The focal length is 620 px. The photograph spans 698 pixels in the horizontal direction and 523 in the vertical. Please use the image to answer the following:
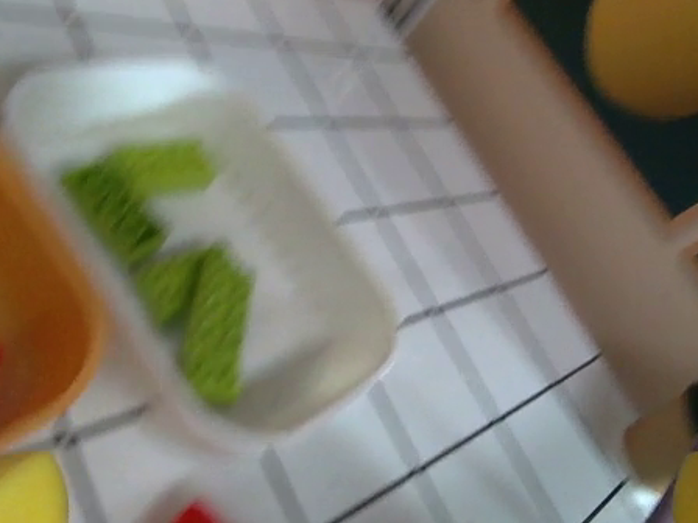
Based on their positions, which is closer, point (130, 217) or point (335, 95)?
point (130, 217)

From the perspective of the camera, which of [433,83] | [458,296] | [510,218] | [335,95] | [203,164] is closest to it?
[203,164]

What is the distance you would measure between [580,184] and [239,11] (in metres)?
0.402

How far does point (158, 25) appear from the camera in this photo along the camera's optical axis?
1.665 ft

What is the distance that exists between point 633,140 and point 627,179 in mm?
41

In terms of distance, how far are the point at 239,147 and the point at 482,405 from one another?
0.887ft

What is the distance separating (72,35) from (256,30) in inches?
7.25

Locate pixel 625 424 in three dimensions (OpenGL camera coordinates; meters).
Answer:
(0.263, -0.155, -0.579)

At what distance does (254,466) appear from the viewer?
35.3 centimetres

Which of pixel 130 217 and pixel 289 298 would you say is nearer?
pixel 130 217

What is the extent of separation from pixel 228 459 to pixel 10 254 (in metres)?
0.158

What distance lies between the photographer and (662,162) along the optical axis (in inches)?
24.28

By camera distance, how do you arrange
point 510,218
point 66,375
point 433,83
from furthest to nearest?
point 433,83 → point 510,218 → point 66,375

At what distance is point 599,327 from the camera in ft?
2.232

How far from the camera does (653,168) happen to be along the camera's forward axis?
0.623 meters

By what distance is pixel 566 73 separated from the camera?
2.205 ft

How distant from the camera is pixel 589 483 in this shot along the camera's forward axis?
505 mm

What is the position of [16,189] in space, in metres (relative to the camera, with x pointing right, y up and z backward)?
(-0.156, 0.034, -0.289)

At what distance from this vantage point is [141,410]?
1.093 feet

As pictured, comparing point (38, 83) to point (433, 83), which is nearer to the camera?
point (38, 83)

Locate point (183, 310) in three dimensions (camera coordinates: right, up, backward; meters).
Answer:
(-0.097, -0.029, -0.364)

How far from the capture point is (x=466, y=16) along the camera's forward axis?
74.7 cm

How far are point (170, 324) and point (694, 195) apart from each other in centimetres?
51.7
